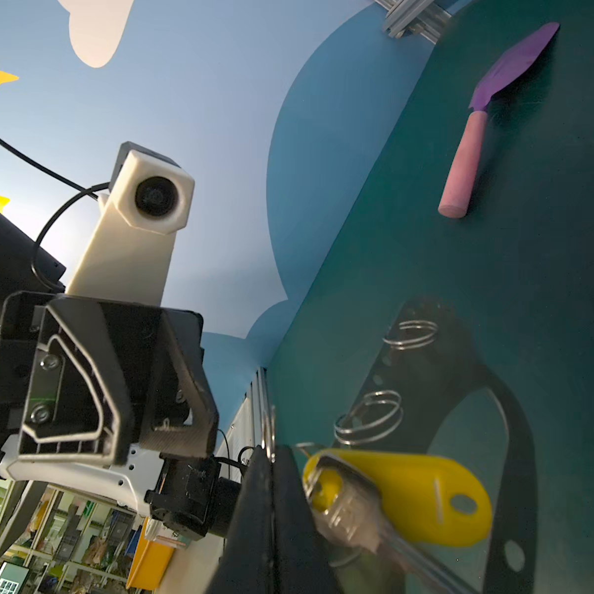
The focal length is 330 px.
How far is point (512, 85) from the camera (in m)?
0.346
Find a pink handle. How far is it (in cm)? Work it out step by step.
Pixel: (454, 203)
Edges: (450, 217), (482, 111)
Apparent span = √((482 - 450)² + (217 - 111)²) = 111 px
Physical span ≈ 10.5 cm
Depth = focal length · physical span / apparent span = 330 · 10.5 / 111 = 31.2 cm
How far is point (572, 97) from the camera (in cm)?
26.9
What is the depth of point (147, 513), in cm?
40.7
